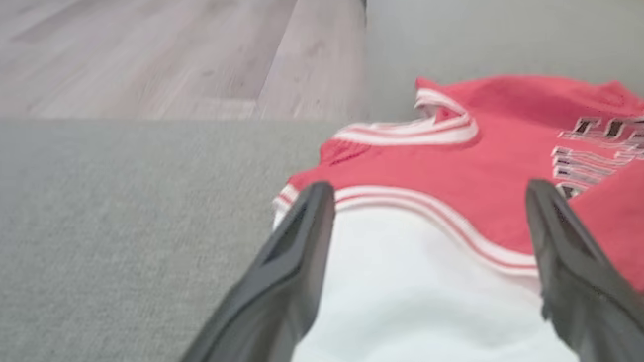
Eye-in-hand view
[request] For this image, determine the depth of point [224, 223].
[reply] Somewhere near 10.0 inches.
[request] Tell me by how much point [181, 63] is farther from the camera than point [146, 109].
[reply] Around 8.5 inches deeper.
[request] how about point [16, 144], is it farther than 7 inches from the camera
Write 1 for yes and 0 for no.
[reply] 1
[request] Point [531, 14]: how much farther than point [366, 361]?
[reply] Something like 18.1 inches.
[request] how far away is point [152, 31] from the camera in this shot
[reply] Point [152, 31] sits about 62.2 inches away.
